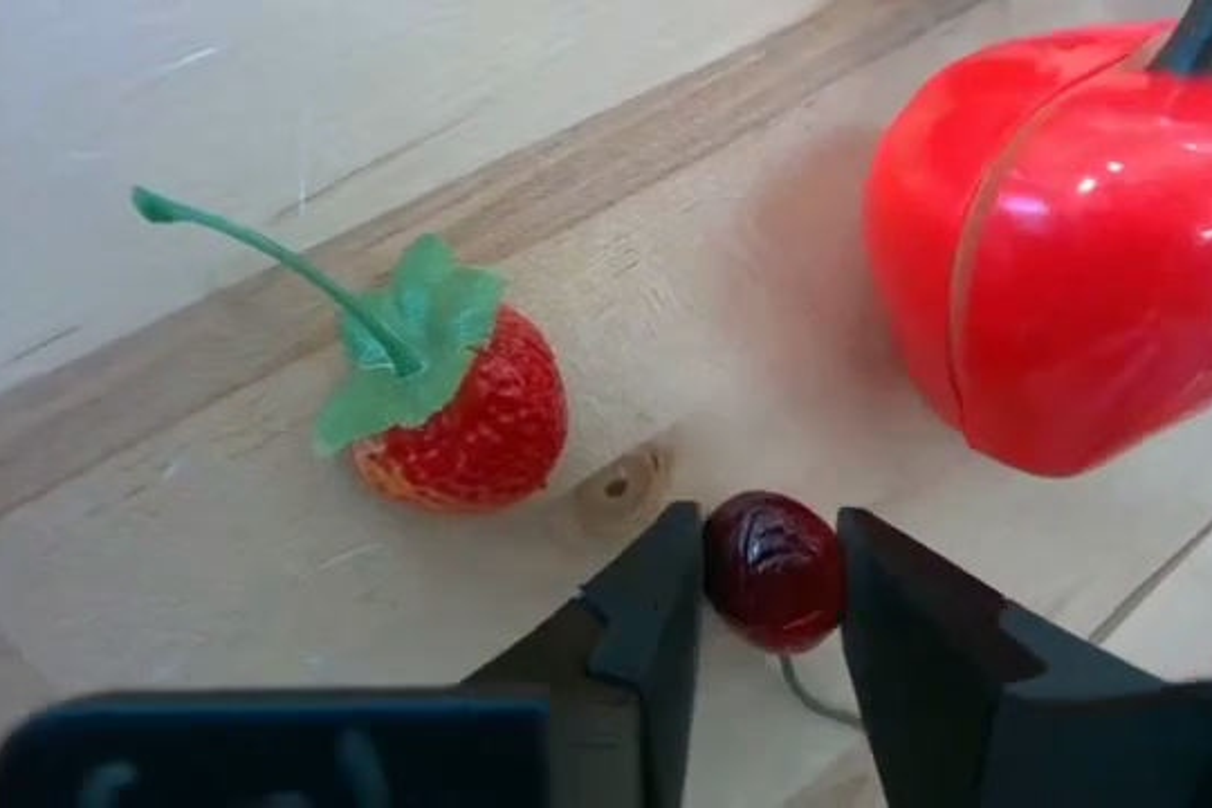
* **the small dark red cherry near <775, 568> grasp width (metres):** 0.02
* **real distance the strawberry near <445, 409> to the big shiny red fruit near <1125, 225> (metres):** 0.08
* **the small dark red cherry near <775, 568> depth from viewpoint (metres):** 0.09
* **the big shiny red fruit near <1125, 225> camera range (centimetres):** 7
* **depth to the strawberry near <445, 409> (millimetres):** 85
